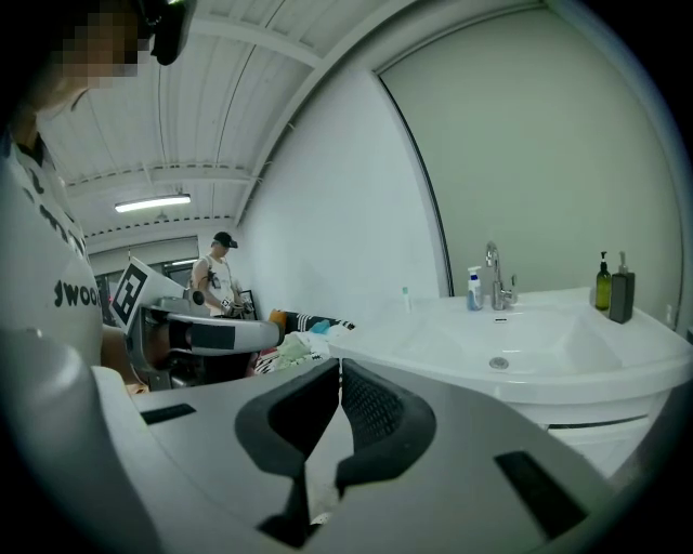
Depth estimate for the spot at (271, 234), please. 1.99 metres
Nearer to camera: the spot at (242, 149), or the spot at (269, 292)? the spot at (242, 149)
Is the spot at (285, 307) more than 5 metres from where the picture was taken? nope
